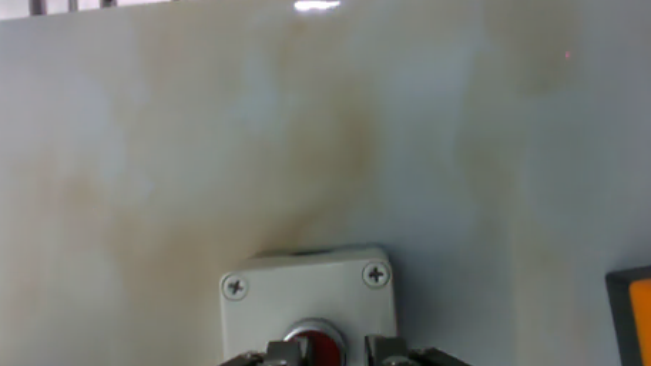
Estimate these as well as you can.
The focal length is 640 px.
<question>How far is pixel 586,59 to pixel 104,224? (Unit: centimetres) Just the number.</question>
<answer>28.1</answer>
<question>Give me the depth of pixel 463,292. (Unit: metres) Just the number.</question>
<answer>0.353</answer>
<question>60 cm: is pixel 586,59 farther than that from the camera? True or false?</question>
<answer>false</answer>
